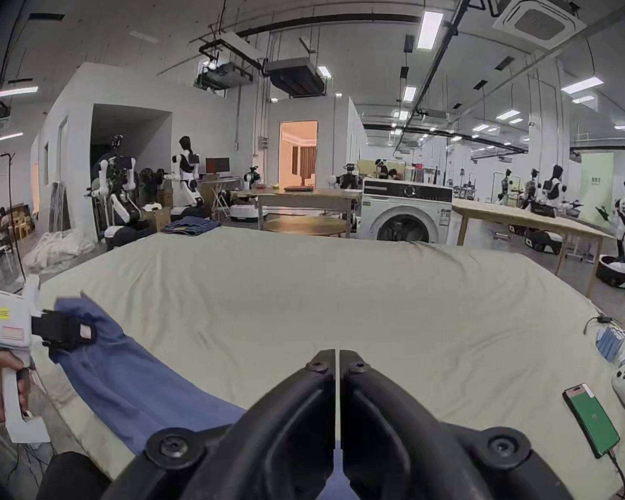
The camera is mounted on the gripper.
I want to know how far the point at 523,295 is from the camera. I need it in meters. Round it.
0.51
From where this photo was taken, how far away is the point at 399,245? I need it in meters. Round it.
1.00
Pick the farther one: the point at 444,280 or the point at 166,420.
point at 444,280
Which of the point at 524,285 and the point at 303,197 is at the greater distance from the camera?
point at 303,197
